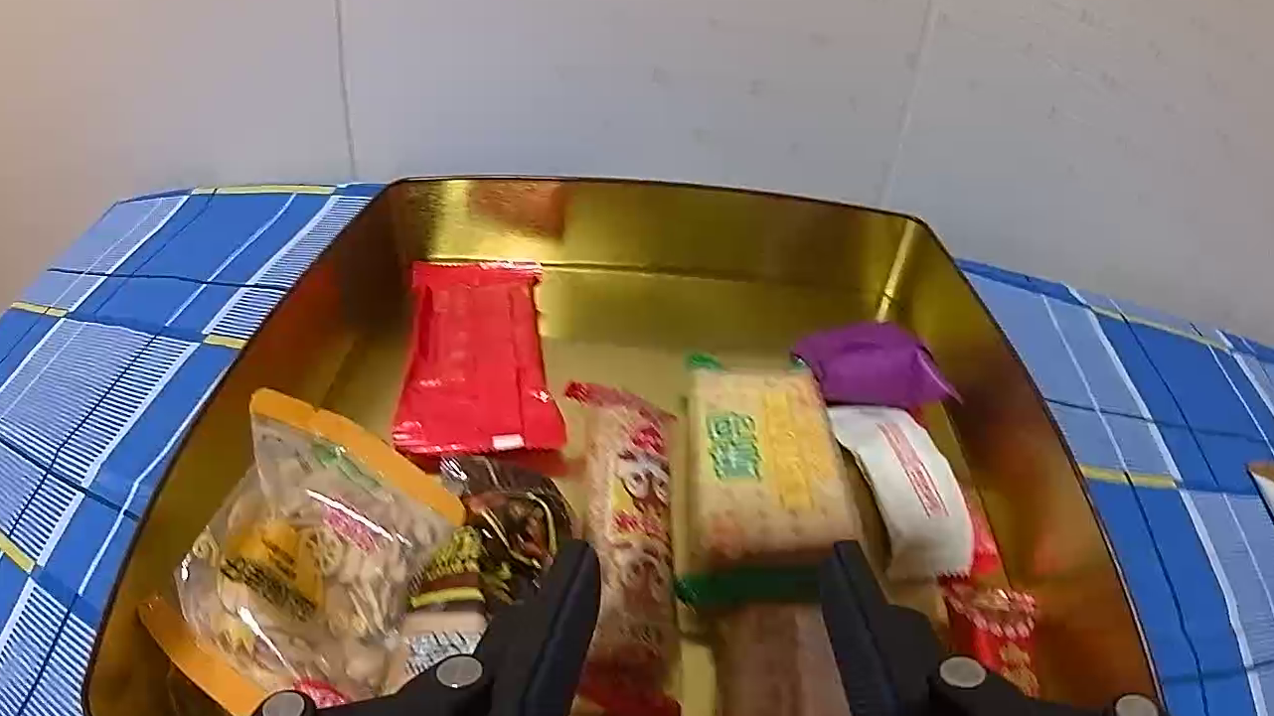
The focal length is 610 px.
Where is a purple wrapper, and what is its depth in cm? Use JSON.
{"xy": [873, 360], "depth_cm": 23.4}
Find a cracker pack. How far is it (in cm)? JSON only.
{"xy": [768, 470], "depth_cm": 19.3}
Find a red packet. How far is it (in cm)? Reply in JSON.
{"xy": [475, 356], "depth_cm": 22.1}
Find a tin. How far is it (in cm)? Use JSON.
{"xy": [644, 216], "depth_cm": 29.2}
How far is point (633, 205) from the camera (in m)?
0.288
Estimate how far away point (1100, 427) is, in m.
0.273
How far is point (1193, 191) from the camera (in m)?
0.355
